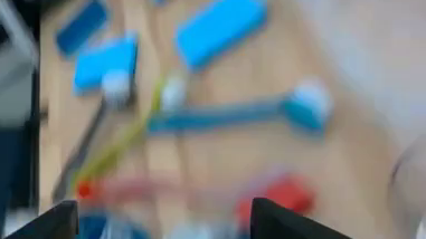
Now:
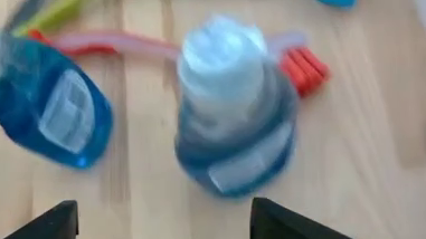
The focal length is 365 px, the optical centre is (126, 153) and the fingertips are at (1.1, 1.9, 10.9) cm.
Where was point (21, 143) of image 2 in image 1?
out of view
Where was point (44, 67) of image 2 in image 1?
[91, 220]
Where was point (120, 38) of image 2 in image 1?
[148, 181]
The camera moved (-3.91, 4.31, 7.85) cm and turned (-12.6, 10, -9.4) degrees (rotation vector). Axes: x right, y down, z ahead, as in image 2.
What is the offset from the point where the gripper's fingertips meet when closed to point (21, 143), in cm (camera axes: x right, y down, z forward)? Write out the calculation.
In image 1: out of view, so can't triangulate
Estimated depth ≈ 24.1 cm
Right of the camera = (x - centre x) · depth / focal length = (21 - 126) · 24.1 / 365 = -6.9 cm
Down from the camera = (y - centre y) · depth / focal length = (143 - 153) · 24.1 / 365 = -0.7 cm
Offset = (right, down, depth) - fingertips = (-6.9, -0.7, 24.1) - (1.1, 1.9, 10.9) = (-8.0, -2.6, 13.2) cm
Between the fingers? no
